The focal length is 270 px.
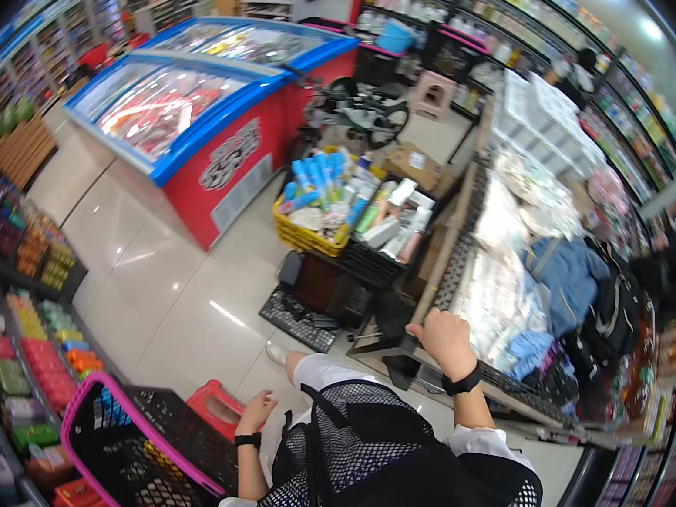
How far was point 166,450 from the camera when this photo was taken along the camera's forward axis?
14.42 inches

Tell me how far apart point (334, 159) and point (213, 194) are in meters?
0.624

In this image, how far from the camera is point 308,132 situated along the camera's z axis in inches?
53.16

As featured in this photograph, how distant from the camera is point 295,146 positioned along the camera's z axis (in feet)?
4.555

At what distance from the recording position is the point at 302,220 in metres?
1.310

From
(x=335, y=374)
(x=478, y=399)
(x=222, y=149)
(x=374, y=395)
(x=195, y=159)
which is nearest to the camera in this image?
(x=478, y=399)

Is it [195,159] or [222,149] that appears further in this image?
[222,149]

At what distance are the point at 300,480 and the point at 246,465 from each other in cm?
23.5

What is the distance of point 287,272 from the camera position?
48.72 inches

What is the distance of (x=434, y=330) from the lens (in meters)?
0.363

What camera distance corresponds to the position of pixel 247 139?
1168 mm

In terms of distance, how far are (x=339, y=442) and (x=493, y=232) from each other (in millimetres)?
581

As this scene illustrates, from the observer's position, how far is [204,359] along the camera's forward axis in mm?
1487

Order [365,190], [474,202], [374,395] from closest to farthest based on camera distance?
[374,395] < [474,202] < [365,190]

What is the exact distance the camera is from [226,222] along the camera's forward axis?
1414mm

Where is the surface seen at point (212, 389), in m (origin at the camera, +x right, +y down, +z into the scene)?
(-0.619, 0.665, 1.088)

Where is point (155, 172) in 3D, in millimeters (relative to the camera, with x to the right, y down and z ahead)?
(-682, -311, 798)

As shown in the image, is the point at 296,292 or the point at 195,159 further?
the point at 296,292

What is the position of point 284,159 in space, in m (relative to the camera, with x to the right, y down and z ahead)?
(-0.325, -0.580, 1.552)

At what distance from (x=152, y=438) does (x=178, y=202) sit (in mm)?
919

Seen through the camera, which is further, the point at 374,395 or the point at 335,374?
the point at 335,374

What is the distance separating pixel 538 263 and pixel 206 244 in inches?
57.79

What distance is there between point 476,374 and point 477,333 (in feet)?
0.760
